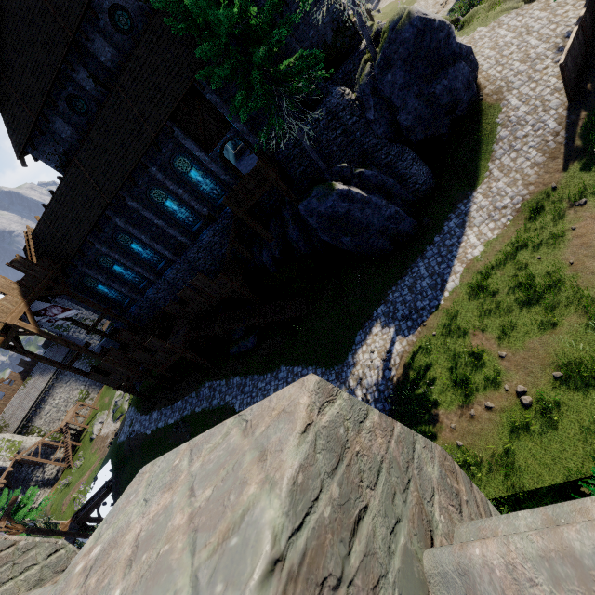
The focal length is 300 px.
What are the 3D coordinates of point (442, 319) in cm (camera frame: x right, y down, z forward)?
(676, 102, 1391)

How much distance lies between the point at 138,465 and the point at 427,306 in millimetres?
24765

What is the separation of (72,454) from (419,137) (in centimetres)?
5680

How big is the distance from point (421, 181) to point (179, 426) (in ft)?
77.3

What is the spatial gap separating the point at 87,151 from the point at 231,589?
25640mm

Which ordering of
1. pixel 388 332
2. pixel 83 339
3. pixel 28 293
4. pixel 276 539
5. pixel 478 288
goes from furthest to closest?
pixel 83 339 → pixel 28 293 → pixel 388 332 → pixel 478 288 → pixel 276 539

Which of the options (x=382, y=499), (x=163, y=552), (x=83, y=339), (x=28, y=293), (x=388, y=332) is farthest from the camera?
(x=83, y=339)

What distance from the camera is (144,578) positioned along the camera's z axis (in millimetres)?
855

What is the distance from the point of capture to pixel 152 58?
1641 cm

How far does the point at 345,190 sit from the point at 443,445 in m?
12.6

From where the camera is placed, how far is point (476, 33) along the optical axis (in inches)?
790

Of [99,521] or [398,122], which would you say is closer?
[398,122]

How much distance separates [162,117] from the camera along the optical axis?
17.2m

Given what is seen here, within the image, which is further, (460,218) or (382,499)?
(460,218)

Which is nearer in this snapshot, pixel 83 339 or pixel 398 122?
pixel 398 122

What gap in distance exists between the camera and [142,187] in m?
20.2

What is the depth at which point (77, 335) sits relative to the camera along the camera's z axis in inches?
1969

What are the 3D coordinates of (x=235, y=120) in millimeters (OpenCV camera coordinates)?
(-3627, -10390, 17453)

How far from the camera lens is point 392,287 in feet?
56.2

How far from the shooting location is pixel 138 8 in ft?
54.4

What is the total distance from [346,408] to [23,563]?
13.1 ft

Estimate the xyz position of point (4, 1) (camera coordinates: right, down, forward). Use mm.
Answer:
(-17408, -17573, 17656)

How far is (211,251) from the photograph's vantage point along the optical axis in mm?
23188
